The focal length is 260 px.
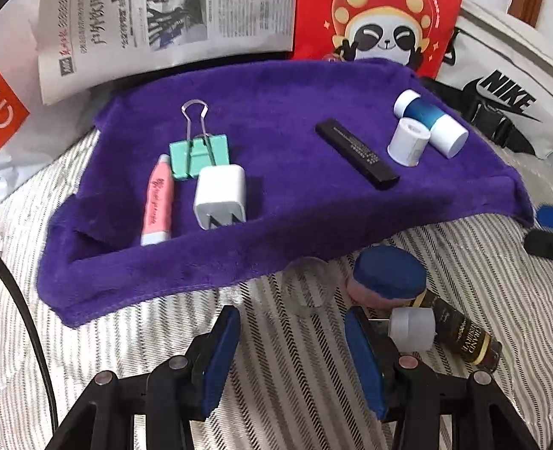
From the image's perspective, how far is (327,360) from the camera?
0.12 meters

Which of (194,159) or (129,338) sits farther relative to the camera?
(194,159)

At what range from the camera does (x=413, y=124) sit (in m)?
0.19

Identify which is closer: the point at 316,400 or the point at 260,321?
the point at 316,400

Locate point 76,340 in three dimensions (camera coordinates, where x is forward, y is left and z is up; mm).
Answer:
(113, 124, -66)

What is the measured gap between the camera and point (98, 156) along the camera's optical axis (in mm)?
154

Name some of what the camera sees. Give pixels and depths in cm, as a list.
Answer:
- white charger plug (220, 196): 13.6 cm
- blue-and-white bottle (431, 121): 20.0 cm
- green binder clip (198, 156): 17.4 cm
- small white cap (413, 328): 10.3 cm
- blue-capped jar (386, 275): 10.8 cm
- white spool (408, 141): 18.1 cm

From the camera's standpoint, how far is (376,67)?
0.26m

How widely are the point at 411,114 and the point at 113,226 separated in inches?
10.41

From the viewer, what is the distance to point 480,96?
0.27 metres

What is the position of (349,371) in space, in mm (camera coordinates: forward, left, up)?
(112, -36, -72)

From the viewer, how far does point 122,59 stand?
0.598 ft

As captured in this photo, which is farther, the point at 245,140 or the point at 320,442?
the point at 245,140

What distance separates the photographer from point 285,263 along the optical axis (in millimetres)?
136

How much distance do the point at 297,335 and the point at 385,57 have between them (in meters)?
0.33

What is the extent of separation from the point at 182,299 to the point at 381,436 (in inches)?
5.02

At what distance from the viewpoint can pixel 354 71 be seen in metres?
0.26

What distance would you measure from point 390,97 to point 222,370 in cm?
32.1
